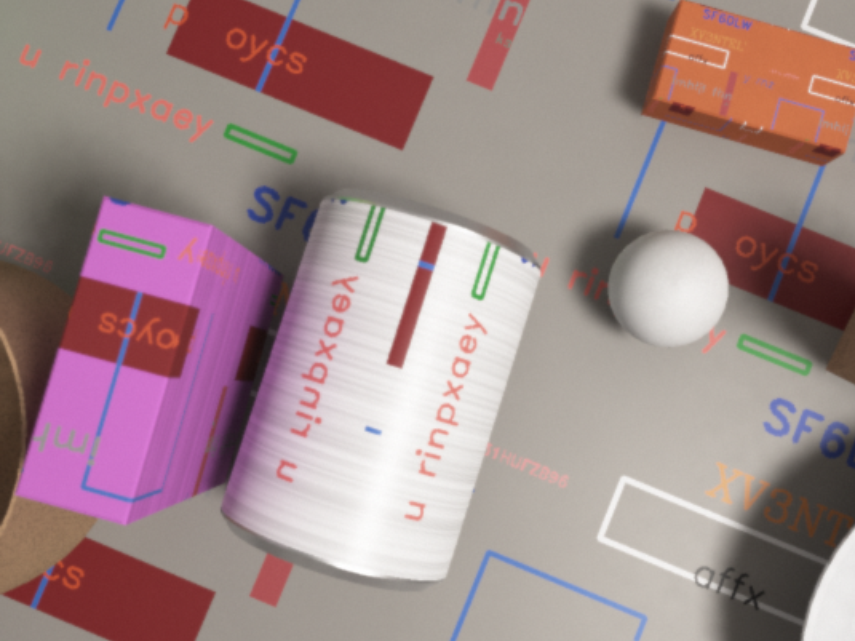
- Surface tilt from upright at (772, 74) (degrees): 90 degrees
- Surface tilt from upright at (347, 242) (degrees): 55 degrees
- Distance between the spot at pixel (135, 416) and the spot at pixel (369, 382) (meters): 0.067 metres
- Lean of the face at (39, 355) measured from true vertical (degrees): 0 degrees
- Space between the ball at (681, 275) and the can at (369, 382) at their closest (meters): 0.027 metres
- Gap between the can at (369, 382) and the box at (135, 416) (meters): 0.008 metres
